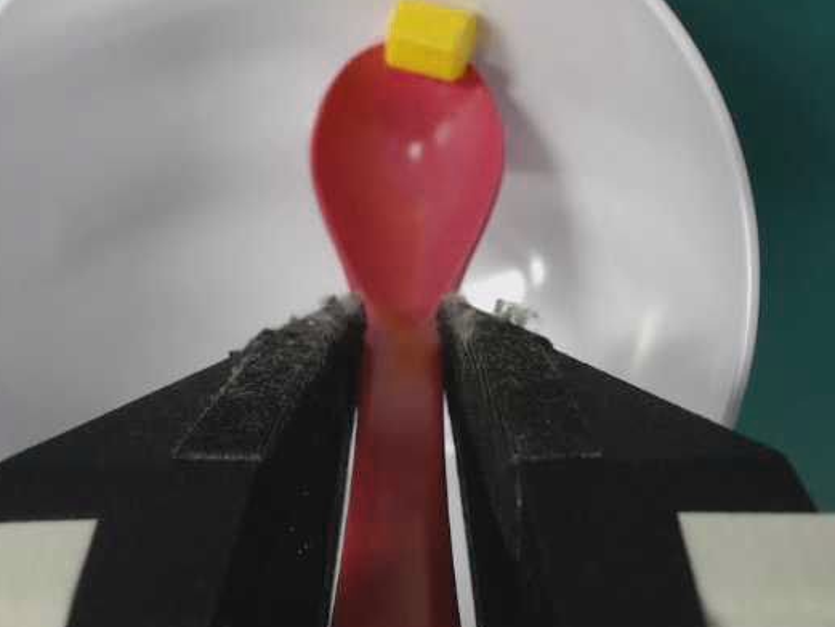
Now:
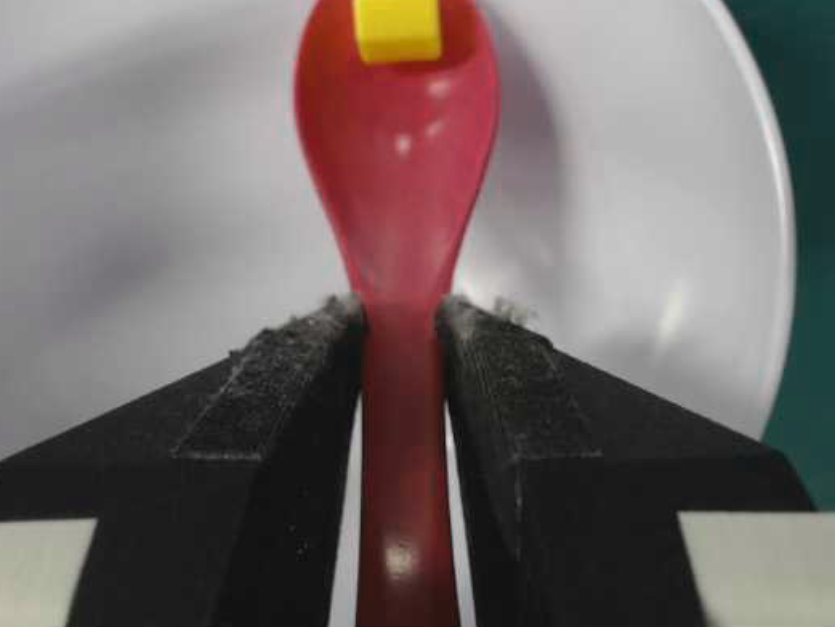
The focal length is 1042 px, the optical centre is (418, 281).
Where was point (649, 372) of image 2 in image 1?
[626, 375]
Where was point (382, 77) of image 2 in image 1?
[381, 99]
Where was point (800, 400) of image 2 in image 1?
[770, 398]
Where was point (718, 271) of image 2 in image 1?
[688, 285]
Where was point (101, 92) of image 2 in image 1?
[121, 108]
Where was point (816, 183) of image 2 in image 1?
[789, 195]
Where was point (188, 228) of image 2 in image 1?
[200, 233]
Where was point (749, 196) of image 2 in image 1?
[716, 217]
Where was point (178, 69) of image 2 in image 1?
[192, 87]
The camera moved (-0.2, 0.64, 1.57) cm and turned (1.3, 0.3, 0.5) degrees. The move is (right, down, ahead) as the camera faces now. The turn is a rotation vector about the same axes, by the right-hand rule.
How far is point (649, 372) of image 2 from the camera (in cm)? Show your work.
Match in image 1: (626, 375)
Lens distortion: small
Without the rotation = (626, 375) rotated by (-1.3, -0.3, -0.5) degrees = (622, 397)
Parallax in x = 622 − 649 = -27 px
Pixels from centre = 622 − 418 = 204 px
Depth = (focal length × move right − pixels from centre × move ahead) / parallax = (1042 × (-0.2) − 204 × 1.57) / (-27) = (-208.4 − 320.28) / (-27) = -528.68 / (-27) = 19.6 cm
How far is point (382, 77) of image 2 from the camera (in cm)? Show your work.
Match in image 1: (381, 99)
Lens distortion: small
Without the rotation = (381, 99) rotated by (-1.3, -0.3, -0.5) degrees = (374, 124)
Parallax in y = 124 − 77 = 47 px
Pixels from centre = 124 − 281 = -157 px
Depth = (focal length × move down − pixels from centre × move ahead) / parallax = (1042 × 0.64 − (-157) × 1.57) / 47 = (666.88 − (-246.49)) / 47 = 913.37 / 47 = 19.4 cm
